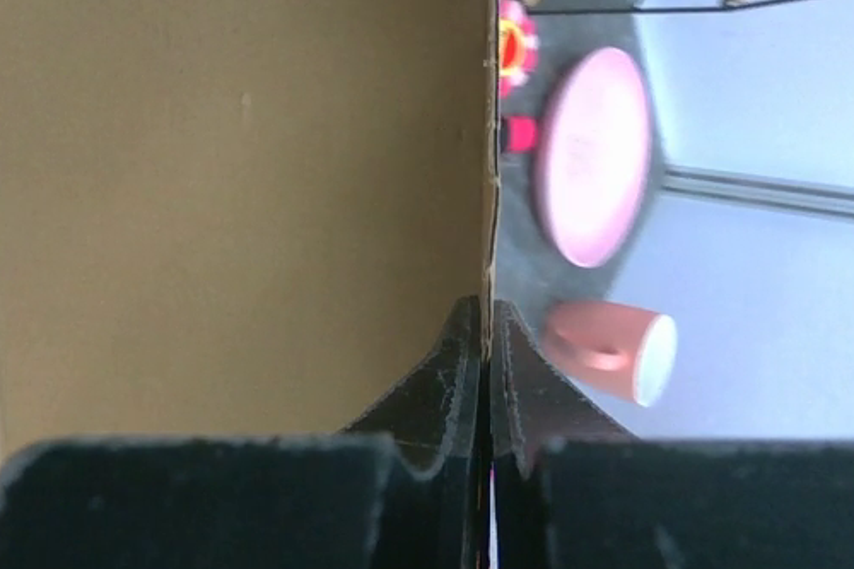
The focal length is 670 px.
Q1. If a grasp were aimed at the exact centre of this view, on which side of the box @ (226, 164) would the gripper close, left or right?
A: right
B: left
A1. A

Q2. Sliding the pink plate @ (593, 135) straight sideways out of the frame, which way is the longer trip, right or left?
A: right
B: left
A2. B

